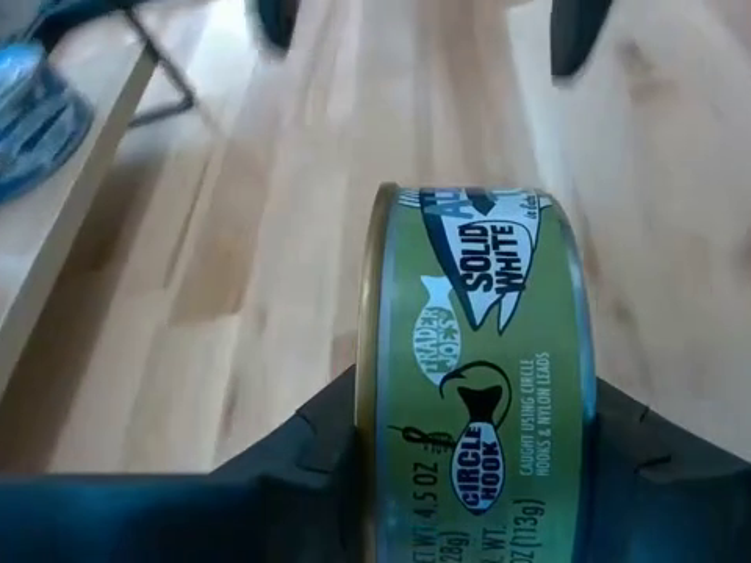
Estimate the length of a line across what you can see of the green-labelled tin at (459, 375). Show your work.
Actual size ≈ 3.5 cm
Endpoints: (357, 375), (593, 375)
Size in the image = 593 - 357 = 236 px
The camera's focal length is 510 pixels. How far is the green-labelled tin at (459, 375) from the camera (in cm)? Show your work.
Depth = focal length * actual size / size in the image = 510 * 3.5 / 236 = 7.6 cm
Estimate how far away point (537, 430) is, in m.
0.073
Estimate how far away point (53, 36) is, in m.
0.485
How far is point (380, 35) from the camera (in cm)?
31.1
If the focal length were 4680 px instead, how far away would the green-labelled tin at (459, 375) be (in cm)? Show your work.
Depth = focal length * actual size / size in the image = 4680 * 3.5 / 236 = 69.4 cm
